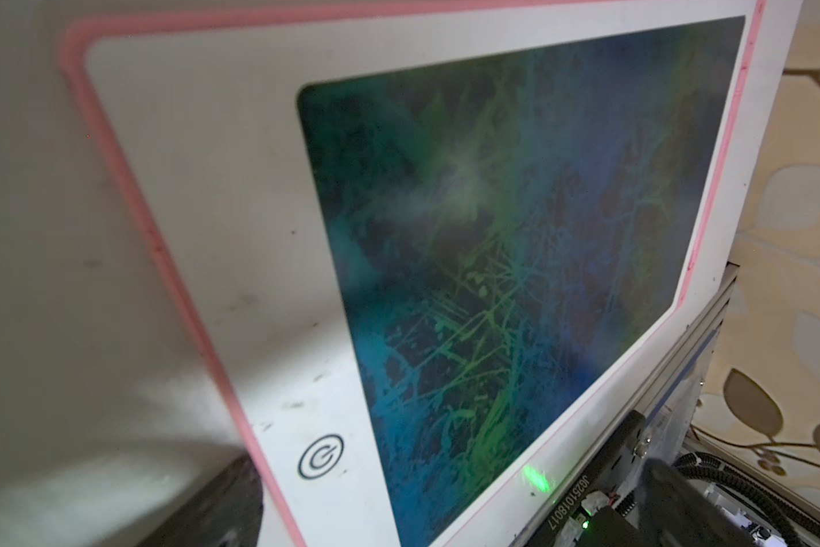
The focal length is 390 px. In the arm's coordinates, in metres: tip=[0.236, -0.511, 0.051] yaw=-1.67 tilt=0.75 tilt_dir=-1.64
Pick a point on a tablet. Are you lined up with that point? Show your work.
Tablet: pixel (422, 187)
Where the gripper would land if lowered vertically: (377, 405)
Error right in the picture ≈ 0.017 m
Error up in the picture ≈ 0.060 m
Picture right, in the arm's axes = (cos(yaw), sin(yaw)) = (cos(-1.67), sin(-1.67)) = (-0.099, -0.995)
Picture up, in the arm's axes = (-sin(yaw), cos(yaw)) = (0.995, -0.099)
Move = error right · picture right + error up · picture up = 0.017 · (-0.099, -0.995) + 0.060 · (0.995, -0.099) = (0.058, -0.023) m
Goal = tip + move = (0.236, -0.511) + (0.058, -0.023) = (0.294, -0.534) m
Length of the move = √(0.058² + (-0.023)²) = 0.062 m
Lined up (within 0.02 m)? 0.062 ≥ 0.02, so no
